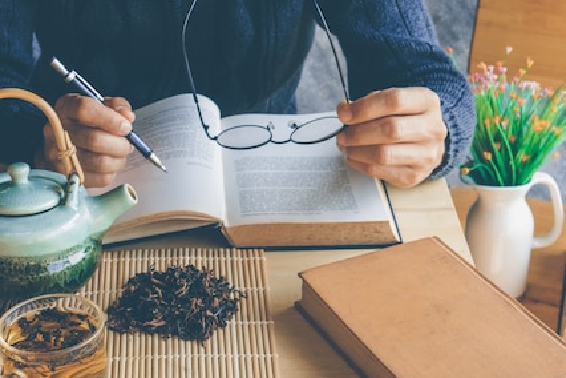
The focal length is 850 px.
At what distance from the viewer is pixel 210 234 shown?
3.59 feet

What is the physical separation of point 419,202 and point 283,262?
0.83 feet

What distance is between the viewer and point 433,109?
3.85 ft

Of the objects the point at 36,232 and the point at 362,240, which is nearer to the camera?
the point at 36,232

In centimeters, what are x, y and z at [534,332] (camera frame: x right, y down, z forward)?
(25, 14, 86)

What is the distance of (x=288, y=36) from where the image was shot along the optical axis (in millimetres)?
1581

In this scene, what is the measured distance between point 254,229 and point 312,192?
0.35ft

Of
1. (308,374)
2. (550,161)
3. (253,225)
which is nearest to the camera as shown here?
(308,374)

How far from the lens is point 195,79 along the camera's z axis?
5.22ft

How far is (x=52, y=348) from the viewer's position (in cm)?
81

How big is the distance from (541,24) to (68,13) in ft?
2.91

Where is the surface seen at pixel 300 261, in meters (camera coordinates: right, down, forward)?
(0.02, 0.09, 1.06)

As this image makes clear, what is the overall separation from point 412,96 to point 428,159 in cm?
10

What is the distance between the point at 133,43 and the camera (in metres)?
1.53

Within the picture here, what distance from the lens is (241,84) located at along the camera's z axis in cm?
162

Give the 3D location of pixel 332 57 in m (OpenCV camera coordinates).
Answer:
(0.12, -0.31, 2.00)

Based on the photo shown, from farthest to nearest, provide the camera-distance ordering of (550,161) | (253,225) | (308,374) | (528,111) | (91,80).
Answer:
(550,161) > (91,80) > (528,111) > (253,225) > (308,374)

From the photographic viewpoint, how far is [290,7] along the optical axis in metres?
1.53

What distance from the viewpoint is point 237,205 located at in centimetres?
109

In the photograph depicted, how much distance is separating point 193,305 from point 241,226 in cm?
16

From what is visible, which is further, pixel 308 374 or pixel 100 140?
pixel 100 140

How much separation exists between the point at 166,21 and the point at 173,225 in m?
0.56
